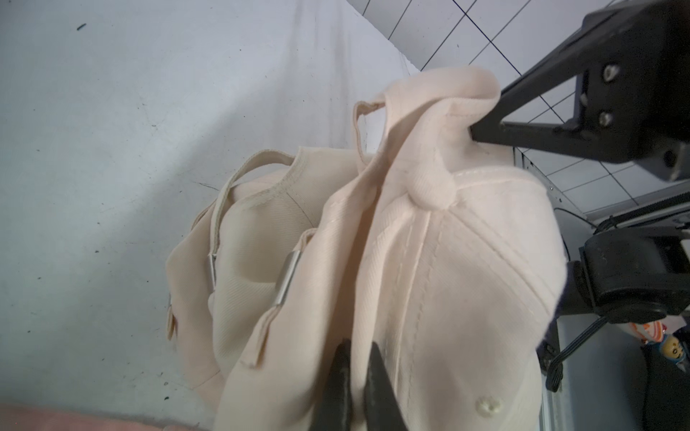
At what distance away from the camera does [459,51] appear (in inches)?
16.57

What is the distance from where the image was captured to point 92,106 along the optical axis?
16.2cm

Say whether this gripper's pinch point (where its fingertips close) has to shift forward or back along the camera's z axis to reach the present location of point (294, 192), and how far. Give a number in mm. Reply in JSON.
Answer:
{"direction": "forward", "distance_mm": 47}

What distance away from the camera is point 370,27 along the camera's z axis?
0.386m

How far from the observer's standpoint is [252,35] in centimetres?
25.5

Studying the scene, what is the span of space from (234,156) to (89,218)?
0.309ft

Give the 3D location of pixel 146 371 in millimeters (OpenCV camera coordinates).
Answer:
(-115, 81, 134)

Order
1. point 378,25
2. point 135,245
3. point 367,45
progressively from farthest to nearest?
1. point 378,25
2. point 367,45
3. point 135,245

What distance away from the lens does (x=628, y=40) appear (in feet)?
0.358

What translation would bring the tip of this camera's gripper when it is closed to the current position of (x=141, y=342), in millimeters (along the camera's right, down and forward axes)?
(-121, 17, 41)

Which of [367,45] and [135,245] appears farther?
[367,45]

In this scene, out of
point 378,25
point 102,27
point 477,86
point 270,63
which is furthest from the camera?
point 378,25

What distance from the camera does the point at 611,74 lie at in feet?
0.382

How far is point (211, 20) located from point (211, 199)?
0.178 meters

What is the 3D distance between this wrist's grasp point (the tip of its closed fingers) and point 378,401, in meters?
0.030

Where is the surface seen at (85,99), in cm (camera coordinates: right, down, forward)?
(-18.0, -7.3, 16.2)

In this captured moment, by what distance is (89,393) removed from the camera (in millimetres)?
121

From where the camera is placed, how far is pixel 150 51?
19.5cm

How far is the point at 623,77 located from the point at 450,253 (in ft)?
0.419

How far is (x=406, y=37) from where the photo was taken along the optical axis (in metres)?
0.423

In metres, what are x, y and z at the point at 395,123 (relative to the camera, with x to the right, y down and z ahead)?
(0.018, -0.038, 0.106)

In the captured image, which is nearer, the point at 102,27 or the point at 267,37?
the point at 102,27

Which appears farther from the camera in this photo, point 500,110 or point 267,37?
point 267,37

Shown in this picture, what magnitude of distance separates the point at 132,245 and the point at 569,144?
26.4 cm

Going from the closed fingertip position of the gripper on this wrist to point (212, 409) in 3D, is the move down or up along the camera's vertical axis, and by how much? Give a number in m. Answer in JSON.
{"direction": "down", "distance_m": 0.056}

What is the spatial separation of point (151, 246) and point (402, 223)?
0.535 ft

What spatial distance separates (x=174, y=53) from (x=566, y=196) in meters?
0.737
